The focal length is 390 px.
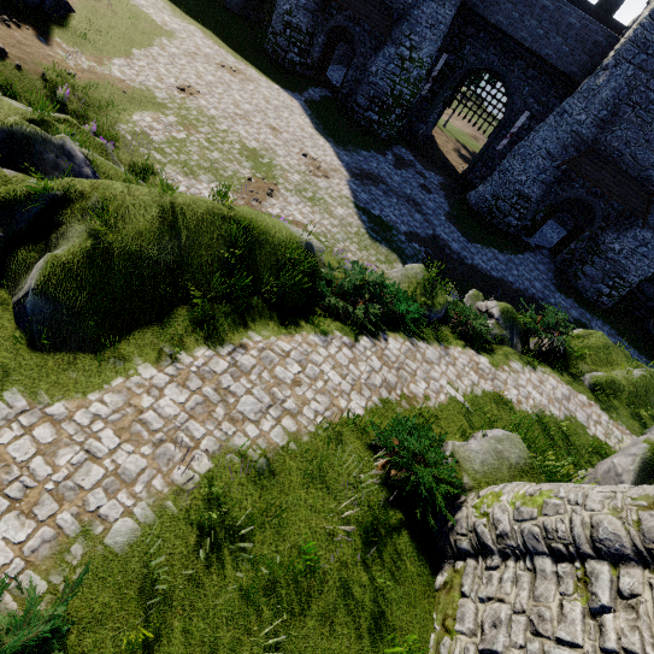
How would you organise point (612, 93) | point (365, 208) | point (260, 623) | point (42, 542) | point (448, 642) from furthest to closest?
point (612, 93) > point (365, 208) > point (448, 642) > point (260, 623) > point (42, 542)

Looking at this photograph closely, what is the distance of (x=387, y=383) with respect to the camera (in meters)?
9.72

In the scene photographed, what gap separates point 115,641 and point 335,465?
401cm

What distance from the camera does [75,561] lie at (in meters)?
4.94

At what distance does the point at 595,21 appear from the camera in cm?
2287

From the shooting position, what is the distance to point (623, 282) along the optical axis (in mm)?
25535

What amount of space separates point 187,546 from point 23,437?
115 inches

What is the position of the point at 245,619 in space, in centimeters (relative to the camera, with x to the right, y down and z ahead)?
(-114, 407, 531)

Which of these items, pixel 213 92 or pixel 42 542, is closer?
pixel 42 542

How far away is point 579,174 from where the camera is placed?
23733 mm

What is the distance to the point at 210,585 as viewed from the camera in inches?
211

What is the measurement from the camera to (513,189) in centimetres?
2574

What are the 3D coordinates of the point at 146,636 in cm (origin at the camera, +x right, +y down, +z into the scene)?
(-221, 378, 464)

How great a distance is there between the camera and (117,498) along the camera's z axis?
18.3 ft

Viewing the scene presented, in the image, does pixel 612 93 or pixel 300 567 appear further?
pixel 612 93

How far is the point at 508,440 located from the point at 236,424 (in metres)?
5.67

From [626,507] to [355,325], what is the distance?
6.78m

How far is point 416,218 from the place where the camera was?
73.8ft

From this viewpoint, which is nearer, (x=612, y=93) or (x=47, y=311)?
(x=47, y=311)

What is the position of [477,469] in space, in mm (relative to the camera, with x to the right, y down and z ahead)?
(3035, 2874, 7822)

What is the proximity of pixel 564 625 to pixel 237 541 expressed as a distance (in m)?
4.53

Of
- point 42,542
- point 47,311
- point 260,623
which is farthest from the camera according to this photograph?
point 47,311

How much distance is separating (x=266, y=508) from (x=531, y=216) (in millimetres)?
27886
